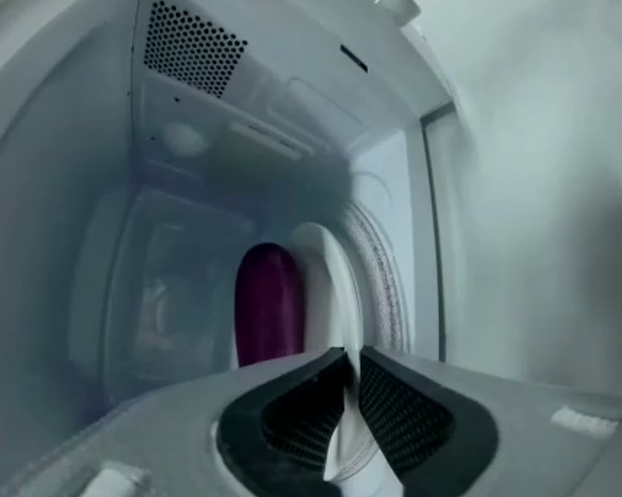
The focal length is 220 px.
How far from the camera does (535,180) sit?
3.65 inches

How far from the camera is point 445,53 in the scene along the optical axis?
0.173 m

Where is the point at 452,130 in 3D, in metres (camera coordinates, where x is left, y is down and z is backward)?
(-0.120, -0.106, -0.151)

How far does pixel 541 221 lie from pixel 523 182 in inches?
1.23

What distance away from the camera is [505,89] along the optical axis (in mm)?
115

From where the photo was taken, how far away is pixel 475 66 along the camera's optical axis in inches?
5.49

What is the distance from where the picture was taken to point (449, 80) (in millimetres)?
163

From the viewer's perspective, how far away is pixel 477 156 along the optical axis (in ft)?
0.426

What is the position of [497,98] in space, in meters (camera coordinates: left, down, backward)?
(-0.153, -0.131, -0.121)

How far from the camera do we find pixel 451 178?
5.69 inches

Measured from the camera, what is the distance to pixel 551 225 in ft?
0.268

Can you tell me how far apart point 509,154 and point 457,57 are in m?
0.156

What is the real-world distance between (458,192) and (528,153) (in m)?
0.060

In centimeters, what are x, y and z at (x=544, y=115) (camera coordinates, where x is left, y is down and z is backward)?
(-16.6, -10.0, -8.8)

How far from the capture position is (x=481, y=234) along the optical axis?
0.118m
